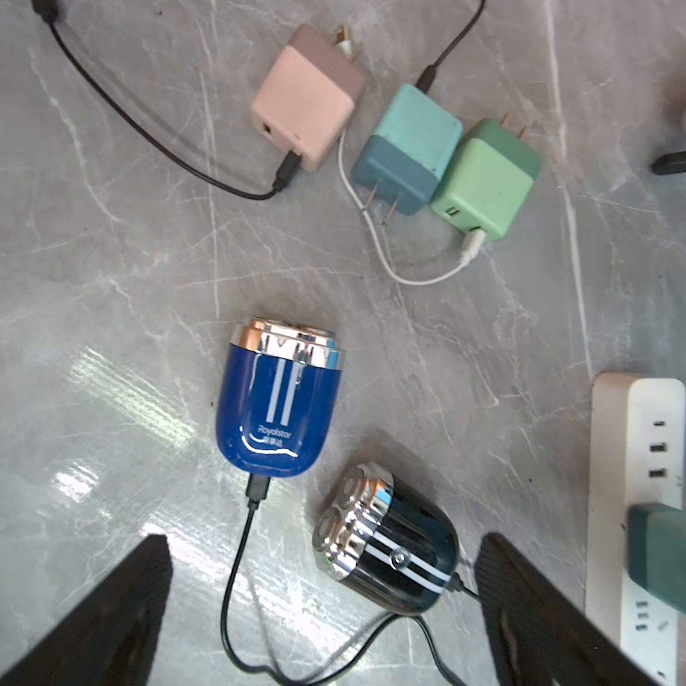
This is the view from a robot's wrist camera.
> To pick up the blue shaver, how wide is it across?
About 53 mm.
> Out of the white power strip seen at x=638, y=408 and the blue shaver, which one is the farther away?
That's the white power strip.
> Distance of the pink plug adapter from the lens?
The depth is 182 mm.
